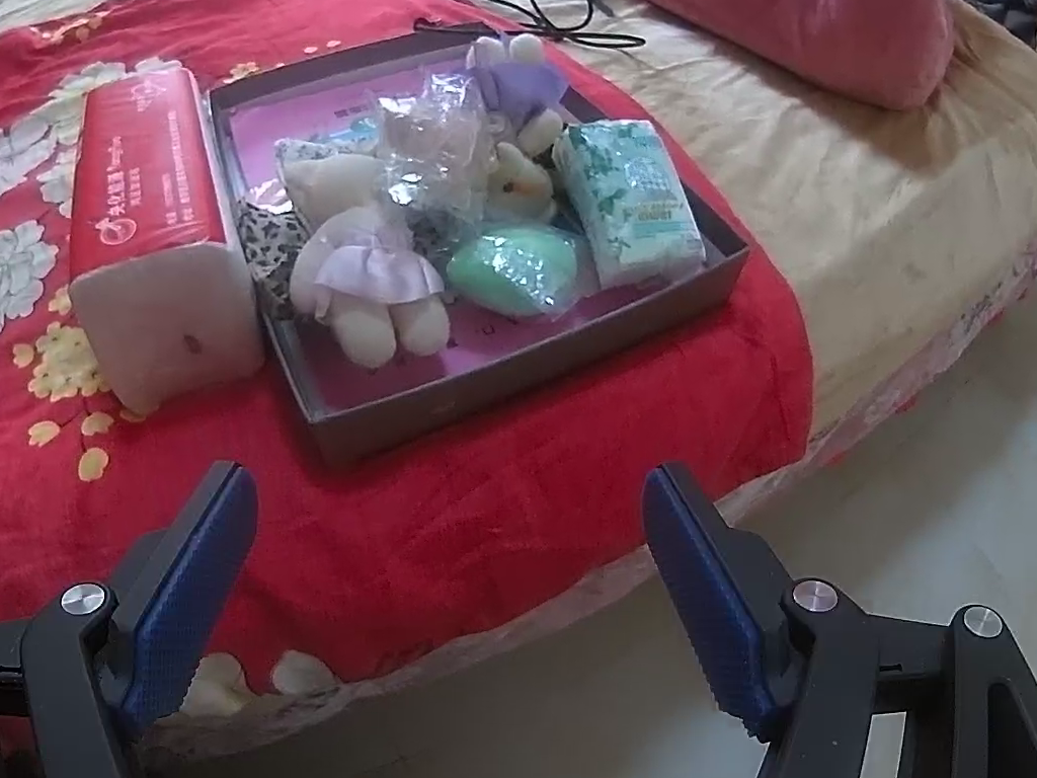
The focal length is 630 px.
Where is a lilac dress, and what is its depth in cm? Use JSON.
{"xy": [373, 279], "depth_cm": 25.0}
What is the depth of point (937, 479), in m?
0.719
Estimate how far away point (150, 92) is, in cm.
31.4
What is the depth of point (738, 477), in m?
0.294
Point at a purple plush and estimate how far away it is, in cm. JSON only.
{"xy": [520, 71], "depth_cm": 30.5}
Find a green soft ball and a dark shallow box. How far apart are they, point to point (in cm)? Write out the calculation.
Green soft ball: pixel (520, 268), depth: about 27.3 cm
Dark shallow box: pixel (530, 366), depth: about 26.0 cm
Offset across the image: about 4.1 cm
Depth offset = 27.3 - 26.0 = 1.3 cm
Total distance = sqrt(offset across the image^2 + depth offset^2) = sqrt(4.1^2 + 1.3^2) = 4.3 cm
